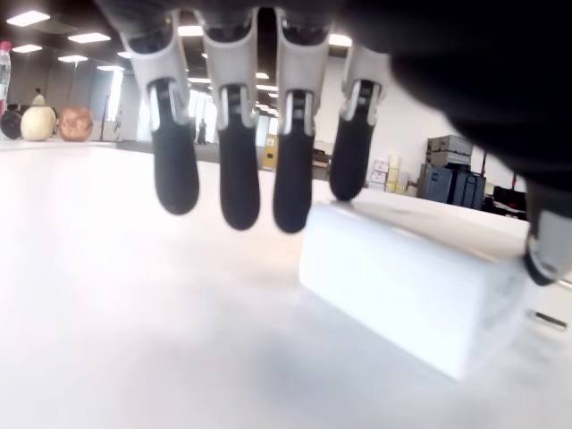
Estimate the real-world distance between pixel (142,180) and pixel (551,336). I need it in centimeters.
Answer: 30.1 centimeters
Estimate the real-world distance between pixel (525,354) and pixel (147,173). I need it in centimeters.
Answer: 34.0 centimeters
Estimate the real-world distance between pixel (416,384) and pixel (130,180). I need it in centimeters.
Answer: 26.8 centimeters
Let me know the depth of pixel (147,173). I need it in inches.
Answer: 13.5 inches
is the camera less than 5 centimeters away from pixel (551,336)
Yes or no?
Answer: no
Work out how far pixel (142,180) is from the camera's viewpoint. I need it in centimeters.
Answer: 29.7 centimeters
